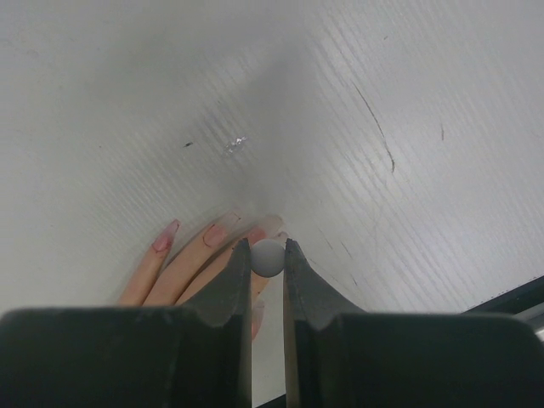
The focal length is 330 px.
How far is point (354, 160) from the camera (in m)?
0.171
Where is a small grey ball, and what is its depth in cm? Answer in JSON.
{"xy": [267, 252], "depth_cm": 13.6}
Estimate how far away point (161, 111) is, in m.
0.167
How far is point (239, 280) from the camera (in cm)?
9.7
